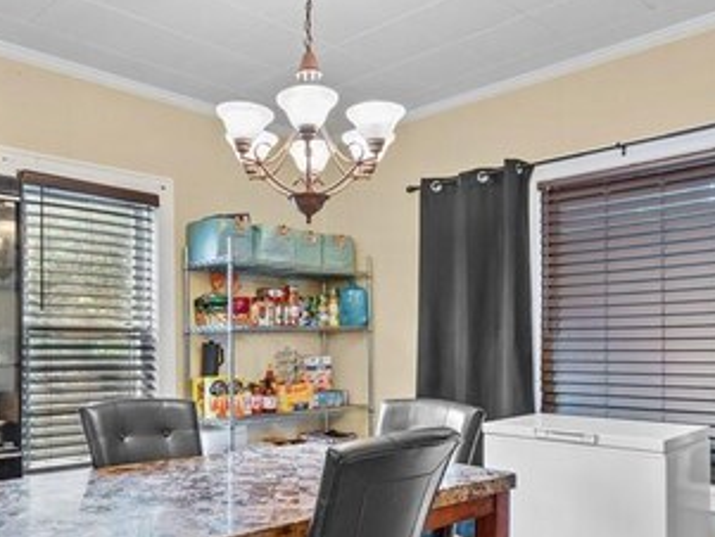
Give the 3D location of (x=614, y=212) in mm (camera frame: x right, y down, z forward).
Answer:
(1235, -251, 3778)

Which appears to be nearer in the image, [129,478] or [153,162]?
[129,478]

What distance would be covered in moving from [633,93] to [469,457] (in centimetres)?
194

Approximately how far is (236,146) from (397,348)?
7.97ft

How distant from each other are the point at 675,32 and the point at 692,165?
60 centimetres

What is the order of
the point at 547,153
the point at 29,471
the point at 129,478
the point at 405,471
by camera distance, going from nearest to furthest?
the point at 405,471, the point at 129,478, the point at 29,471, the point at 547,153

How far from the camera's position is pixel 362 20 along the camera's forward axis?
3344 millimetres

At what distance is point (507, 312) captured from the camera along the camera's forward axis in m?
3.91

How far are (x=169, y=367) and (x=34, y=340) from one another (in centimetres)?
74

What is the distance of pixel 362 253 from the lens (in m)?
4.72

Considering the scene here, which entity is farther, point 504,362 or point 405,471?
point 504,362

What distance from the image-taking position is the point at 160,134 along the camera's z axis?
4.11m

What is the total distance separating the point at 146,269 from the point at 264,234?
0.69 metres

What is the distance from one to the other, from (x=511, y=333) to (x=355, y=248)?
1257 millimetres

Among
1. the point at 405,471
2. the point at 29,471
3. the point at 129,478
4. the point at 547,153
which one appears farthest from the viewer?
the point at 547,153

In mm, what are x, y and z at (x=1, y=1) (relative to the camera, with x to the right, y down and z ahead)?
(-1479, -1092, 3052)

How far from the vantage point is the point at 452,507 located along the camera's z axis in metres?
2.31

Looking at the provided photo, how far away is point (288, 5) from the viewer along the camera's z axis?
125 inches

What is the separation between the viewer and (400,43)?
361 cm

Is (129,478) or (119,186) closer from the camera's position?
(129,478)

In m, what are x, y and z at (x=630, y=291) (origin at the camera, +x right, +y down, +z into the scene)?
(1.30, 0.13, 3.68)

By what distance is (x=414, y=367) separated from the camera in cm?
439

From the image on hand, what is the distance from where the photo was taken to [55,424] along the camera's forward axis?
3537 mm
